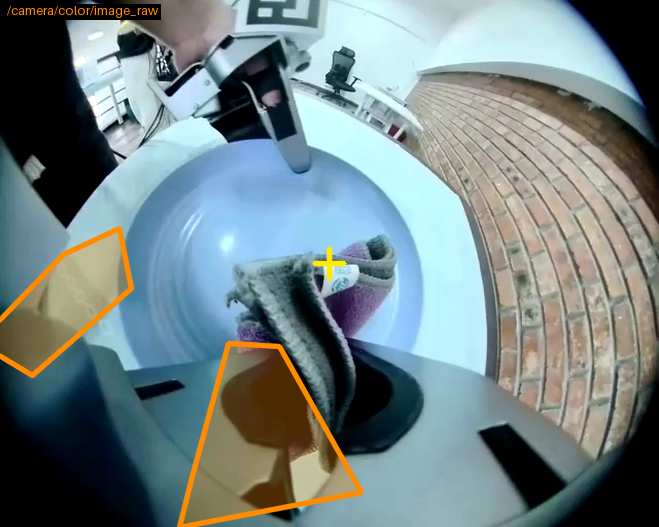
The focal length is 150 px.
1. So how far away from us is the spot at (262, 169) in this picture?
5.5 inches
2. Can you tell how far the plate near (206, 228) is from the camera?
4.4 inches
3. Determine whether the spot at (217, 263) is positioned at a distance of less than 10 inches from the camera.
yes
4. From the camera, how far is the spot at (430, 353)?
6.1 inches
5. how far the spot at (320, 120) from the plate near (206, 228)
12.4 inches
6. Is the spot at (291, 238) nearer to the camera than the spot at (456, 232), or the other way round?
the spot at (291, 238)
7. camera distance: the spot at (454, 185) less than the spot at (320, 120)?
no
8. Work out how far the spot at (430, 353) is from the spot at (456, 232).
11.0 inches
